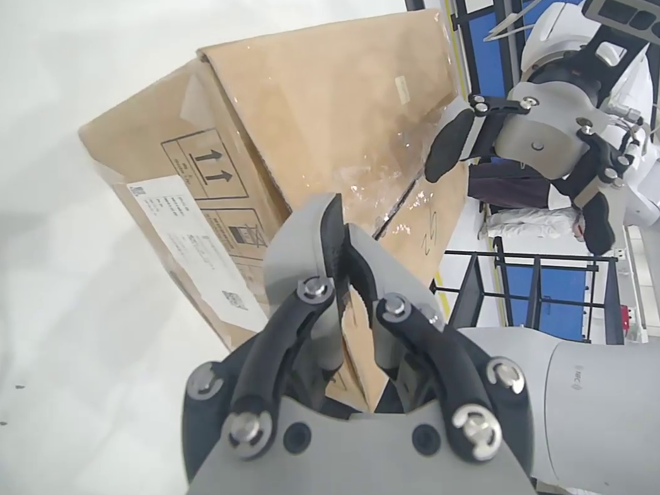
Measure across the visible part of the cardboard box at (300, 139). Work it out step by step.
Real size ~ 32.6 cm
Opposite edges: (151, 242), (448, 39)
Size in pixels = sqrt((448 - 151)**2 + (242 - 39)**2) = 360 px
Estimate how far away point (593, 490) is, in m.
0.38
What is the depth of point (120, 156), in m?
0.18
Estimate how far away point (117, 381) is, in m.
0.21
